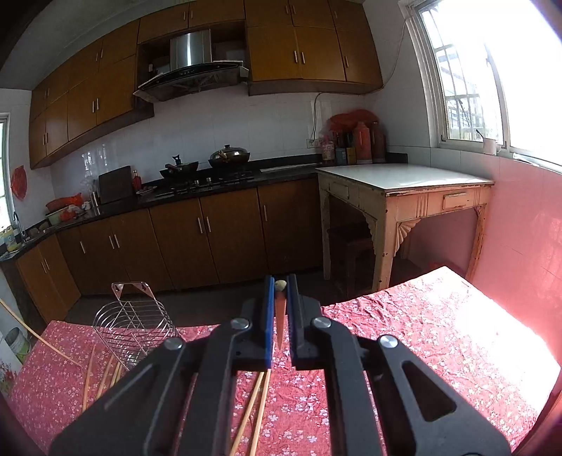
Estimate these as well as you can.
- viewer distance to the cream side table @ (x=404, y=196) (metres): 0.6
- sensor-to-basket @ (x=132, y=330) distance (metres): 0.4
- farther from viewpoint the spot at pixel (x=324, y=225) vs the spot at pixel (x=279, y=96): spot at pixel (x=279, y=96)
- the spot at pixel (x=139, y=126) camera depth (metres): 1.5
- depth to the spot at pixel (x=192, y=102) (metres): 1.5
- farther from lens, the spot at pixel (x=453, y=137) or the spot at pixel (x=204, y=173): spot at pixel (x=204, y=173)
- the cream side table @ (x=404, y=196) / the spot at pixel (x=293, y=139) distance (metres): 1.4
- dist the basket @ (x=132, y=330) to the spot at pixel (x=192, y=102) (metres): 1.8
